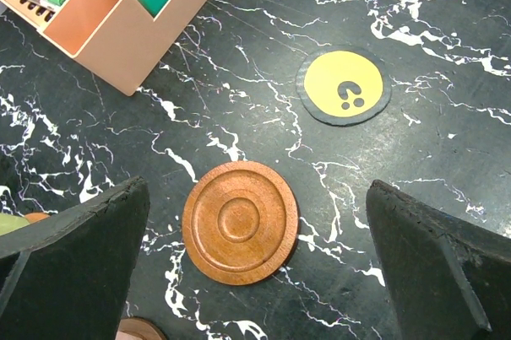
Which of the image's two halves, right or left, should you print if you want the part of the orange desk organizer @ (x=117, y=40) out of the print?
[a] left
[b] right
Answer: [b] right
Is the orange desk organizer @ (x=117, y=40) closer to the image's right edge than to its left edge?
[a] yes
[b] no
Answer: [b] no
